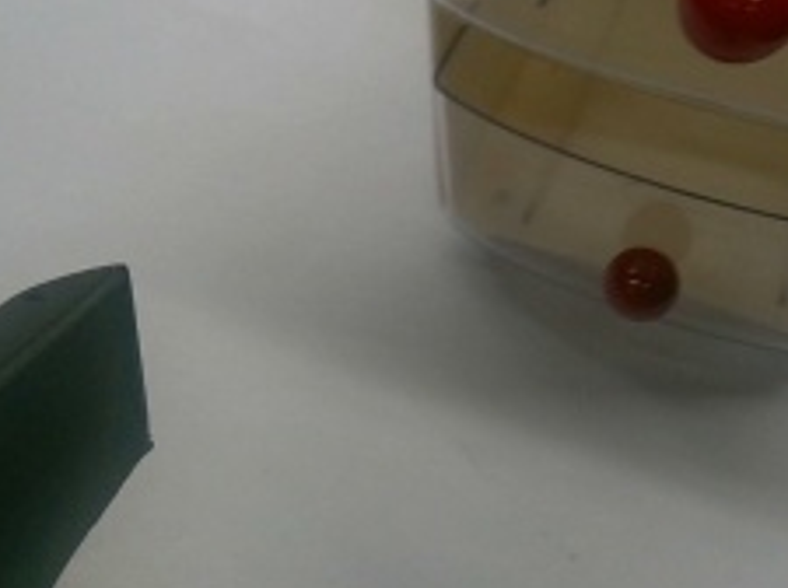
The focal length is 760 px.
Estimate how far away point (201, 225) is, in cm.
26.0
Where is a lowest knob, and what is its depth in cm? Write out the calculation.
Pixel: (642, 285)
Endpoints: (640, 246), (640, 320)
Apparent size = 320 - 246 = 74 px
Physical size ≈ 1.7 cm
Depth = focal length * physical size / apparent size = 760 * 1.7 / 74 = 17.5 cm
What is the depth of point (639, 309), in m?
0.18
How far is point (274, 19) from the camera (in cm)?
31.3
